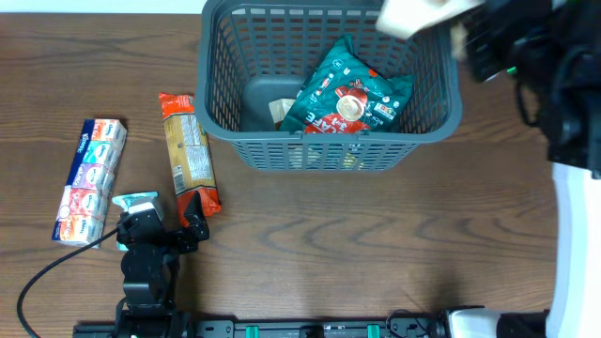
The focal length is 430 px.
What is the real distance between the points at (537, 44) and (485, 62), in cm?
6.3
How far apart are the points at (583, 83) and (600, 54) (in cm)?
2.7
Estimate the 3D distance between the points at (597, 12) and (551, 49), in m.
0.068
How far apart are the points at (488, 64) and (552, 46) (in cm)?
8.6
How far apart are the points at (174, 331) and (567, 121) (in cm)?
56.8
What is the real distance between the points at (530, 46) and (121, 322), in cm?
62.5
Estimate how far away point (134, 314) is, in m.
0.637
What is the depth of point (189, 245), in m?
0.731
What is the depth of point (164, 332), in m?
0.602
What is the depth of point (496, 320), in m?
0.539
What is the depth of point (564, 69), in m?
0.397
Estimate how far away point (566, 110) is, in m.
0.358
